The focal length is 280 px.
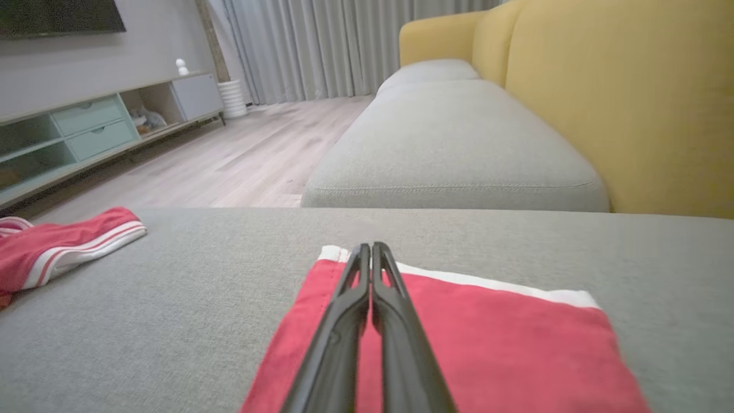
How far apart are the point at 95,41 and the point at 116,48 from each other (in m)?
0.153

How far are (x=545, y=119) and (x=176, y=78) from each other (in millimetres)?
2679

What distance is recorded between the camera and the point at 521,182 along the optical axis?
0.459 meters

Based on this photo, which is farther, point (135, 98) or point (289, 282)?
point (135, 98)

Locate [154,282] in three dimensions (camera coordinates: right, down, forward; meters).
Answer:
(-0.210, 0.052, 0.274)

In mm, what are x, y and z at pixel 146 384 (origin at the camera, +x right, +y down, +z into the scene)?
(-148, 104, 183)

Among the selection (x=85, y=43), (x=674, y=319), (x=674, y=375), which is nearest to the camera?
(x=674, y=375)

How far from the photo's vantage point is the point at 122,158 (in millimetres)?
2254

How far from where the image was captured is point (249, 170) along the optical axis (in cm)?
167.1

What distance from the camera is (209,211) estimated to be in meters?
0.420

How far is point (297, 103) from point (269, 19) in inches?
37.42

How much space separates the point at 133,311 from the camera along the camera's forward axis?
0.798ft

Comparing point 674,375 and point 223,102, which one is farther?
point 223,102

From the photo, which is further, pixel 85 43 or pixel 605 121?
pixel 85 43

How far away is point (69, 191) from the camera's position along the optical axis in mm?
1740

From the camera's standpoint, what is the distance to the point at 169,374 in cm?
18.7

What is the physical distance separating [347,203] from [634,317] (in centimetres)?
41.3

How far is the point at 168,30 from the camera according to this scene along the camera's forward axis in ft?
8.249

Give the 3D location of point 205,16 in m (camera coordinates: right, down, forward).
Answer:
(-1.595, -2.090, 2.689)

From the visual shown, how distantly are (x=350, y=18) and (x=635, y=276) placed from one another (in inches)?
147.07

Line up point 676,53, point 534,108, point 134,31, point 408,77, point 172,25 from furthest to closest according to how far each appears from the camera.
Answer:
point 172,25 → point 134,31 → point 408,77 → point 534,108 → point 676,53

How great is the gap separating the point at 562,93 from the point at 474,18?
6.738 feet

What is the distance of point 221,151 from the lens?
2088mm
